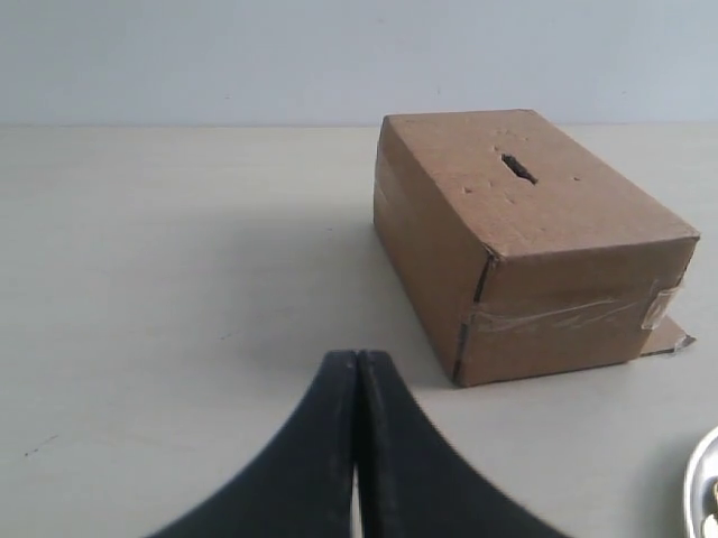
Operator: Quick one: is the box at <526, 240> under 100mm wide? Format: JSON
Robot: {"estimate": false}
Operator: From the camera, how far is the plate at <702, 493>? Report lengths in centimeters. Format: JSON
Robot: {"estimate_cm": 28.7}
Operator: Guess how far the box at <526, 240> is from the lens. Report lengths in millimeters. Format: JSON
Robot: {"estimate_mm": 294}
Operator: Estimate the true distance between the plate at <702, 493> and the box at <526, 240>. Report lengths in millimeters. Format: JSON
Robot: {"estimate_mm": 158}
